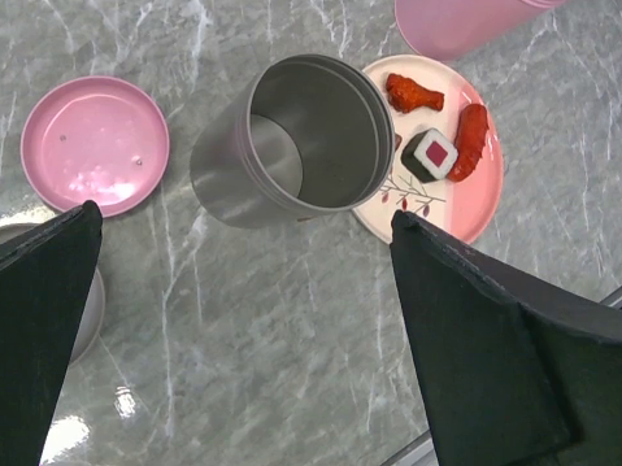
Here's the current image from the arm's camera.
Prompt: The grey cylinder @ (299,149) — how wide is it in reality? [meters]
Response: I'd say 0.101 meters.

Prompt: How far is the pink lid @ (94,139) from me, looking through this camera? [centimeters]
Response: 41.4 centimeters.

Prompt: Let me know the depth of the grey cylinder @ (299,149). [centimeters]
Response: Its depth is about 47.3 centimeters.

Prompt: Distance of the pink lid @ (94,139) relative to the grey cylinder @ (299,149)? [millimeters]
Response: 181 millimeters

